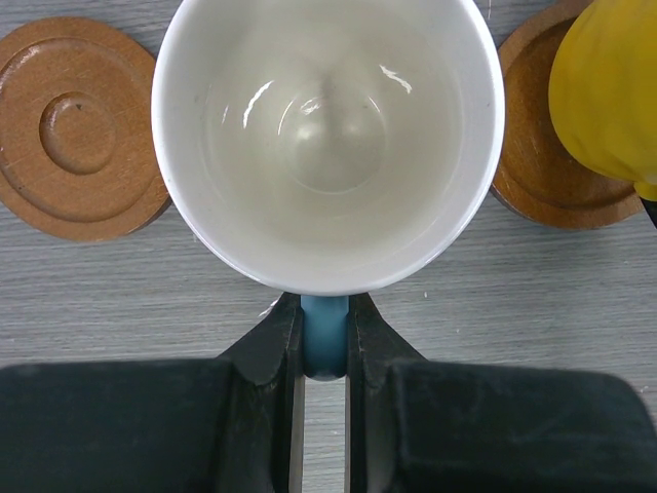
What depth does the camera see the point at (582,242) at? It's about 21.3 centimeters away.
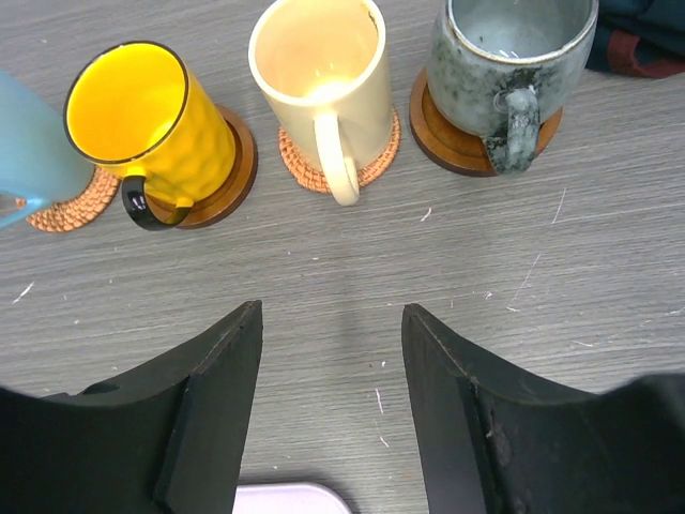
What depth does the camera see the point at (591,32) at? It's about 22.3 centimeters away.
